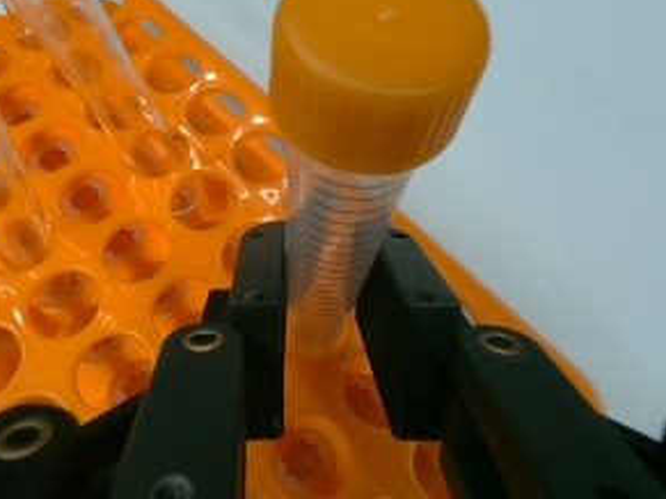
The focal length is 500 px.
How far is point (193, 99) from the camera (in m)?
0.155
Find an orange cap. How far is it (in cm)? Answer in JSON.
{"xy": [381, 37], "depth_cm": 4.3}
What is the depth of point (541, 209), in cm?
19.3
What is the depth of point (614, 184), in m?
0.198
